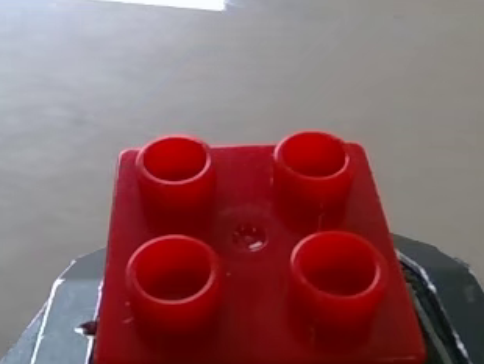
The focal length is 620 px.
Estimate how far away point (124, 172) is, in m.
0.080
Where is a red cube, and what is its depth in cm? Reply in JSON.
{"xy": [261, 353], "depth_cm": 6.1}
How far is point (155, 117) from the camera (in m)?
0.159
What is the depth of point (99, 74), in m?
0.175
